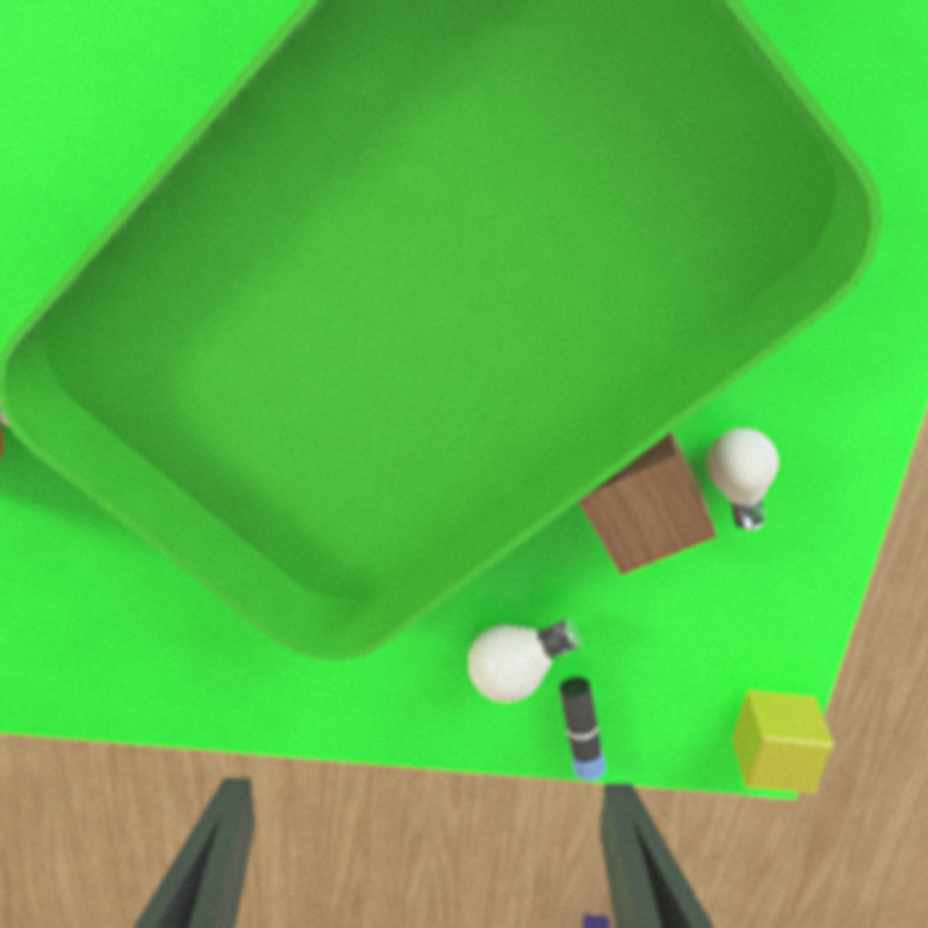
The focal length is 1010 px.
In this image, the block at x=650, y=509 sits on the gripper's right.
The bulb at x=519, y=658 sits twenty-seven centimetres from the gripper's fingertips.
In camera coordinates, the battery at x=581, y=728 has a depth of forty-four centimetres.
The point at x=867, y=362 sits twenty-nine centimetres from the gripper's fingertips.
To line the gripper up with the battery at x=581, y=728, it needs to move six centimetres to the right.
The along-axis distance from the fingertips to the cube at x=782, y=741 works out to twenty-two centimetres.
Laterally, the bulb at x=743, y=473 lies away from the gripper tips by eleven centimetres to the right.
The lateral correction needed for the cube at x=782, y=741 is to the right.
